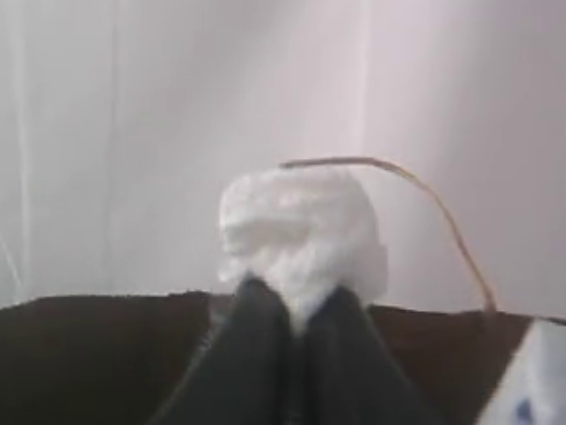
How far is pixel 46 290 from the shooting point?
0.586m

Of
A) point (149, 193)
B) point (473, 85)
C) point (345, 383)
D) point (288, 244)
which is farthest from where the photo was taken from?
point (149, 193)

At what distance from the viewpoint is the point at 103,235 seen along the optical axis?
1.841 ft

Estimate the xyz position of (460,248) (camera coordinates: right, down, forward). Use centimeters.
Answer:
(9.7, 1.9, 49.7)

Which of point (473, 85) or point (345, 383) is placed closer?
point (345, 383)

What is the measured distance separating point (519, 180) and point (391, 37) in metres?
0.103

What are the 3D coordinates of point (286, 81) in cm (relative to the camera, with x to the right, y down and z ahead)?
(0.2, -7.2, 49.5)

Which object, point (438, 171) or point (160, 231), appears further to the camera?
point (160, 231)

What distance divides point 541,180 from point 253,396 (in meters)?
0.415

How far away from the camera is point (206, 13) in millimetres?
492

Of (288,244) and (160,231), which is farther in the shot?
(160,231)

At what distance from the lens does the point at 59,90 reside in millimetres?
531

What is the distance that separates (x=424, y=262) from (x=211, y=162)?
13.4 centimetres

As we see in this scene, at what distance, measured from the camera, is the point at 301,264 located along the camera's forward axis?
120 mm

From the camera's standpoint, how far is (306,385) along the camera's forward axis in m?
0.104

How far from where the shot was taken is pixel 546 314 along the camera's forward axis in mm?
507

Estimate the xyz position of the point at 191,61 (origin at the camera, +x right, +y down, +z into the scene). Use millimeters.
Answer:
(-52, -85, 504)

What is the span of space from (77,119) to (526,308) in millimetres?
280

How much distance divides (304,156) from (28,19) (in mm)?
180

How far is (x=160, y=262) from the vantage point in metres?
0.559

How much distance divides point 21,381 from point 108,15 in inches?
11.89

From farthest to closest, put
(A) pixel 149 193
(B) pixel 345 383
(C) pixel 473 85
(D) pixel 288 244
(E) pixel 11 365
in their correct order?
(A) pixel 149 193 → (C) pixel 473 85 → (E) pixel 11 365 → (D) pixel 288 244 → (B) pixel 345 383

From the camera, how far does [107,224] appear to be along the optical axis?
55.8 cm
